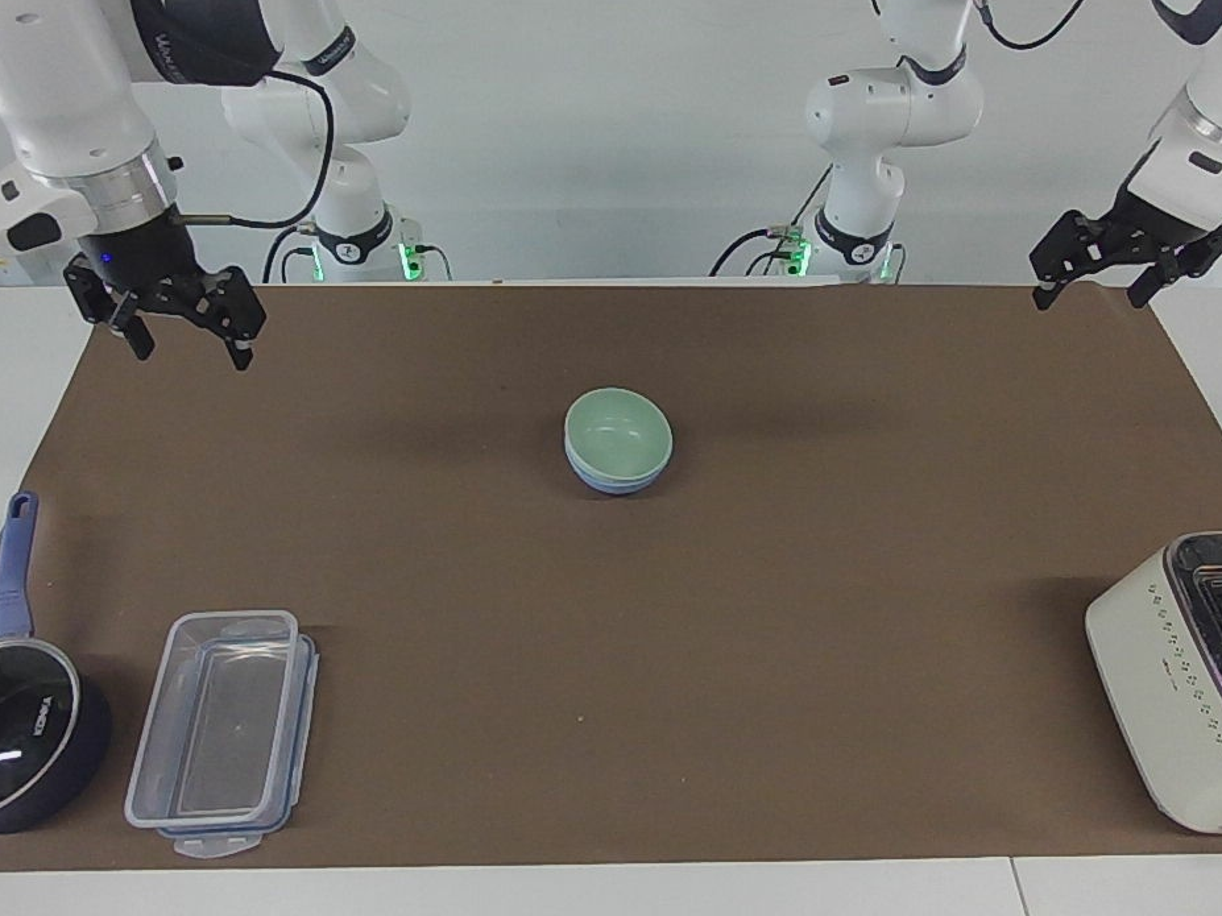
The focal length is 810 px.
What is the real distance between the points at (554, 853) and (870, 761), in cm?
33.9
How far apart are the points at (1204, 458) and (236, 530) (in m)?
1.259
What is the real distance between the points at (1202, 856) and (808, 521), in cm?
50.6
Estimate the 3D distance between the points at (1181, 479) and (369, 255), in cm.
121.5
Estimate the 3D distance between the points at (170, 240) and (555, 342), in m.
0.625
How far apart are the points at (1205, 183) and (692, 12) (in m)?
1.199
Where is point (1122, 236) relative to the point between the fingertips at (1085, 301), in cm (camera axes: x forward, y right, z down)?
-8.8, -2.2, -3.7
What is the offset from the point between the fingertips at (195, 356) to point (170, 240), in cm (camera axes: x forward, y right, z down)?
-12.2, 4.3, -7.5
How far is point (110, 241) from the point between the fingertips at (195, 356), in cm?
16.3
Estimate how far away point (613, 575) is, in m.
0.966
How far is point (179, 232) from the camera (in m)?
0.623
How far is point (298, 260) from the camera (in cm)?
139.6
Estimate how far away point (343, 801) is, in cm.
81.4
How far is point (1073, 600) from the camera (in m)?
0.956
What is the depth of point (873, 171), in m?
1.194
